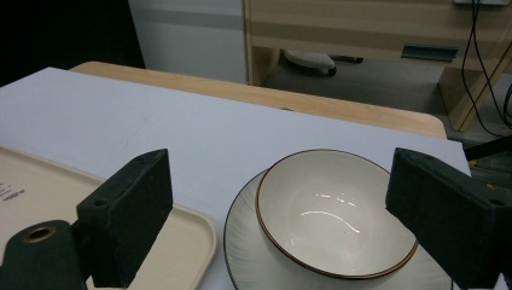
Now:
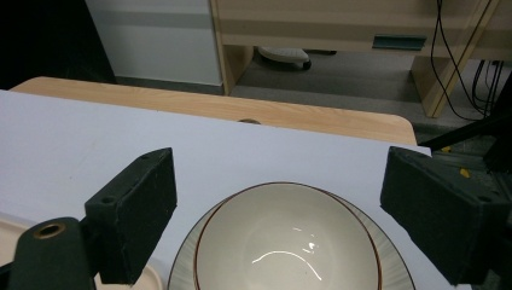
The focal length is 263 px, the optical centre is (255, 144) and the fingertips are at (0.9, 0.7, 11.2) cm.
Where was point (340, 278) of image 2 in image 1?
[376, 237]
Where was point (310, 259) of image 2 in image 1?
[349, 220]
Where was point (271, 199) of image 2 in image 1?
[316, 165]
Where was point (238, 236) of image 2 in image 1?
[286, 194]
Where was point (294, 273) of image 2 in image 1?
[333, 231]
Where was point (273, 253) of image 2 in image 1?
[315, 212]
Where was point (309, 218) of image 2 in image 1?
[350, 184]
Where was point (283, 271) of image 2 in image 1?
[323, 228]
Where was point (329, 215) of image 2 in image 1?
[369, 181]
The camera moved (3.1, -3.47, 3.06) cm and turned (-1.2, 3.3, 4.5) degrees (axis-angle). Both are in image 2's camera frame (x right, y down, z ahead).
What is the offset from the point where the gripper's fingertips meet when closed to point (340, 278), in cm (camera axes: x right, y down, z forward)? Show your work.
Match in image 1: (376, 237)
Lens distortion: small
With the camera's turn undone = (376, 237) rotated by (1.2, -3.3, -4.5) degrees = (364, 220)
Parallax in y = 220 - 278 = -58 px
Pixels from centre = 220 - 144 = 76 px
Depth = (focal length · move down - pixels from centre · move ahead) / parallax = (263 · (-3.47) - 76 · 3.06) / (-58) = (-912.61 - 232.56) / (-58) = -1145.17 / (-58) = 19.7 cm
Right of the camera = (x - centre x) · depth / focal length = (340 - 255) · 19.7 / 263 = 6.4 cm
Down from the camera = (y - centre y) · depth / focal length = (278 - 144) · 19.7 / 263 = 10.0 cm
Offset = (right, down, depth) - fingertips = (6.4, 10.0, 19.7) - (0.9, 0.7, 11.2) = (5.5, 9.3, 8.5) cm
Between the fingers? no
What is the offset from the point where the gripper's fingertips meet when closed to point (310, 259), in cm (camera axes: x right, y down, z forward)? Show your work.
Match in image 1: (349, 220)
Lens distortion: small
With the camera's turn undone = (349, 220) rotated by (1.2, -3.3, -4.5) degrees = (337, 206)
Parallax in y = 206 - 259 = -53 px
Pixels from centre = 206 - 144 = 62 px
Depth = (focal length · move down - pixels from centre · move ahead) / parallax = (263 · (-3.47) - 62 · 3.06) / (-53) = (-912.61 - 189.72) / (-53) = -1102.33 / (-53) = 20.8 cm
Right of the camera = (x - centre x) · depth / focal length = (310 - 255) · 20.8 / 263 = 4.3 cm
Down from the camera = (y - centre y) · depth / focal length = (259 - 144) · 20.8 / 263 = 9.1 cm
Offset = (right, down, depth) - fingertips = (4.3, 9.1, 20.8) - (0.9, 0.7, 11.2) = (3.4, 8.4, 9.6) cm
Between the fingers? no
